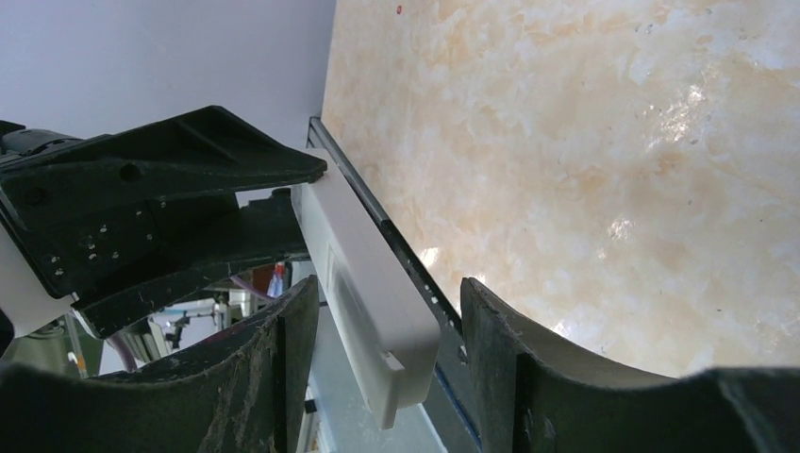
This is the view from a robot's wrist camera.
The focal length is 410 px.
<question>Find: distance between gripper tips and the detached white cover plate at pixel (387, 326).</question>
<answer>Approximately 3.5 cm</answer>
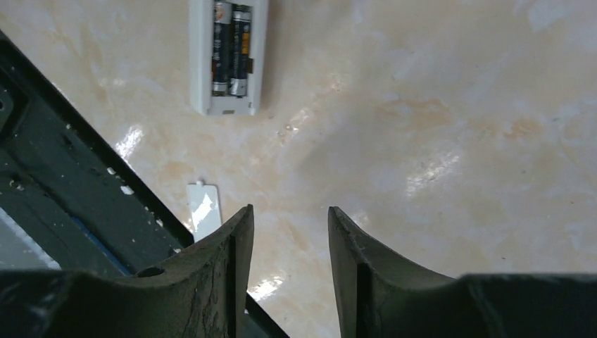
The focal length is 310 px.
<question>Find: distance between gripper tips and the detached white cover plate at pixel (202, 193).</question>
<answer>Approximately 9.3 cm</answer>
